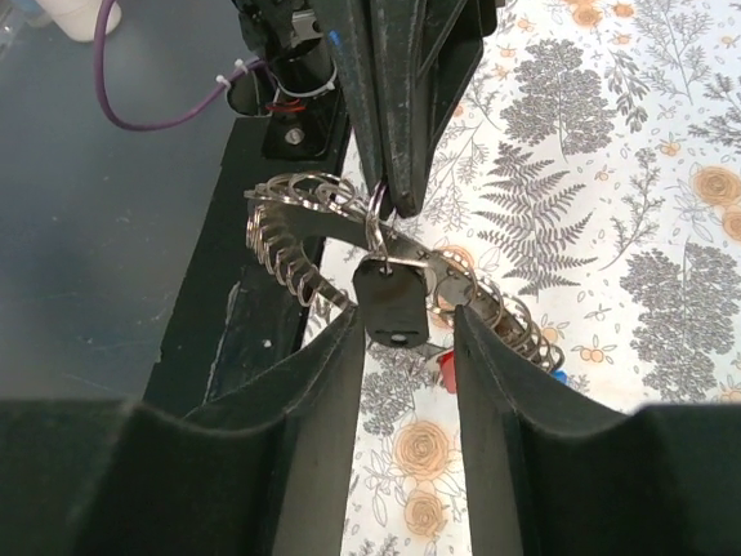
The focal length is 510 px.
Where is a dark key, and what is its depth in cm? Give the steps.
Position in the image: (391, 288)
Endpoints: (359, 302), (425, 300)
Apparent span = √((425 - 359)² + (302 - 300)²) = 66 px
Real span ≈ 2.1 cm
Depth = focal length × real span / apparent span = 510 × 2.1 / 66 = 16.2 cm
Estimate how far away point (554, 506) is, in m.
0.058
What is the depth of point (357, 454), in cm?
36.8
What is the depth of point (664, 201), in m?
0.427
